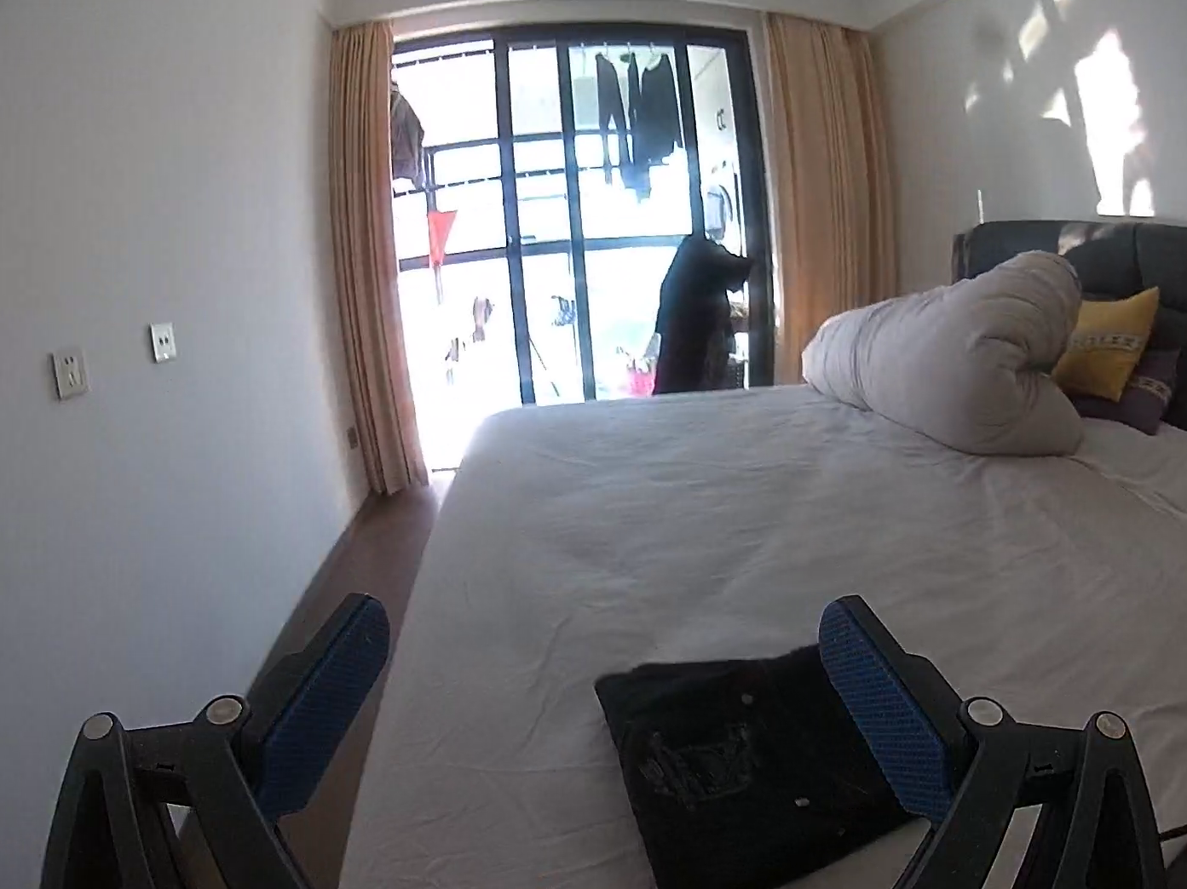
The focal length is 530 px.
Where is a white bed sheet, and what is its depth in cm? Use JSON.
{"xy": [597, 540], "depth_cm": 82.4}
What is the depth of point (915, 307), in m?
1.26
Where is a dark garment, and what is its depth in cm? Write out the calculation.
Location: (696, 309)
Endpoints: (657, 310), (731, 326)
Apparent size = √((731 − 657)² + (326 − 310)²) = 76 px
True size ≈ 36.4 cm
Depth = focal length × true size ÷ apparent size = 530 × 36.4 ÷ 76 = 253.8 cm
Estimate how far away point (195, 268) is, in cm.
108.9
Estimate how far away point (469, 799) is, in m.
0.37
